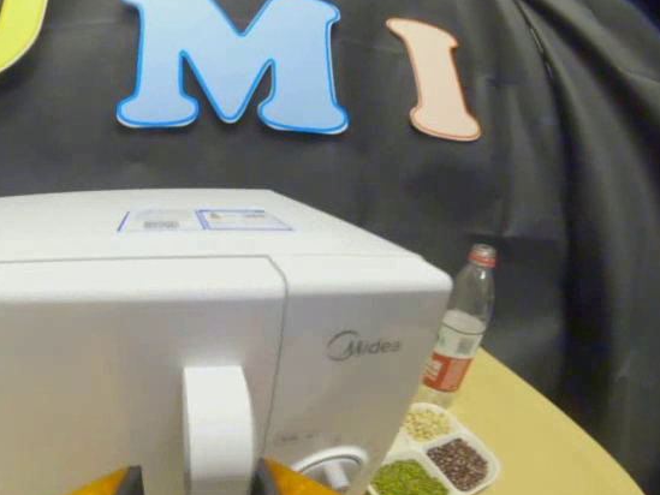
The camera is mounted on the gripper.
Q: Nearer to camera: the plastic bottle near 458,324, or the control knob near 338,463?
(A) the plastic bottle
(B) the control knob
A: B
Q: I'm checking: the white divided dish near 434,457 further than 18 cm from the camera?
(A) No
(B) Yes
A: B
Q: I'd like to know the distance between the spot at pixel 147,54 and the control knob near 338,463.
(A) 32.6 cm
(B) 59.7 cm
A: B
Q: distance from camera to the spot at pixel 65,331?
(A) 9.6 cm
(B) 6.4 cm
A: A
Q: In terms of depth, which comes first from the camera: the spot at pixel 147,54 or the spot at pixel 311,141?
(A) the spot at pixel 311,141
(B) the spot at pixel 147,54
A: B
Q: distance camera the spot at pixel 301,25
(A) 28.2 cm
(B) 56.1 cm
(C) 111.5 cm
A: B
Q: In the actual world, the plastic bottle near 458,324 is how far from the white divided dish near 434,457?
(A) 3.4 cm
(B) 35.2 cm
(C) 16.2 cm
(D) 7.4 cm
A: C
